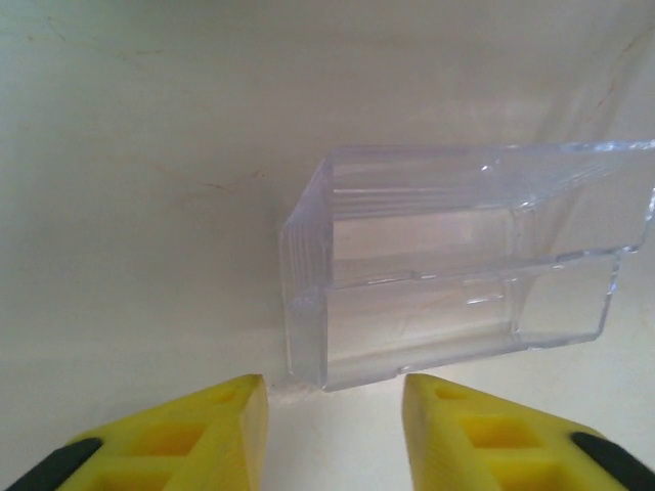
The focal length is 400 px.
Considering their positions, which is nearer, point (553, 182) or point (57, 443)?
point (57, 443)

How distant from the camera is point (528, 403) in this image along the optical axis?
0.639ft

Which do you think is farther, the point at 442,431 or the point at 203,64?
the point at 203,64

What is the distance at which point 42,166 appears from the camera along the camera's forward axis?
0.127m

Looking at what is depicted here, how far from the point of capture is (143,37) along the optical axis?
0.129 m

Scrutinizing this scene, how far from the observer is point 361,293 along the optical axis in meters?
0.162

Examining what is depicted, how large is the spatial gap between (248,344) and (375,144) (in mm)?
90

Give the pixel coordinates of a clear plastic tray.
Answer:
[449, 266]

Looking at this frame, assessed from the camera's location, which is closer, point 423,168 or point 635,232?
point 423,168

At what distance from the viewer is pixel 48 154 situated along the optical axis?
0.127m

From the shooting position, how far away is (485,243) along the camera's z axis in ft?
0.574

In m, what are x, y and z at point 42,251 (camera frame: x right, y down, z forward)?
(-0.093, 0.002, 0.130)

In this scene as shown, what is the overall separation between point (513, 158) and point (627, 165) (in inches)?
2.59

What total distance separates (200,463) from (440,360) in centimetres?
13.9

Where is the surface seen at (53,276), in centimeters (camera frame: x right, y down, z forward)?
(-9.1, 1.1, 13.2)

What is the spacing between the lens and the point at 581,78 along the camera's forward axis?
177 millimetres

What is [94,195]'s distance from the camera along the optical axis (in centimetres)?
13.2

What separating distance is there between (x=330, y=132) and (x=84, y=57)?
0.083m
